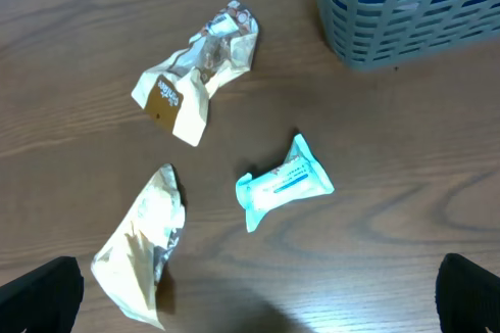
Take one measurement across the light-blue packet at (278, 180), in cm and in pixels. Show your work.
Actual size ≈ 11.7 cm
Opposite edges: (238, 200), (317, 161)
Size in the image = √((317 - 238)² + (200 - 161)²) = 88 px
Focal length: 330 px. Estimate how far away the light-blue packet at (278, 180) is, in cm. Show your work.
Distance from the camera = focal length × actual size / size in the image = 330 × 11.7 / 88 = 43.9 cm
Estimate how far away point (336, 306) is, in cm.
41.5
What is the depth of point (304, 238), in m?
0.439
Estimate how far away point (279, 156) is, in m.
0.469
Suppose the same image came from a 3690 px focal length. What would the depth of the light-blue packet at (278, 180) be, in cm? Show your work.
Distance from the camera = focal length × actual size / size in the image = 3690 × 11.7 / 88 = 490.6 cm
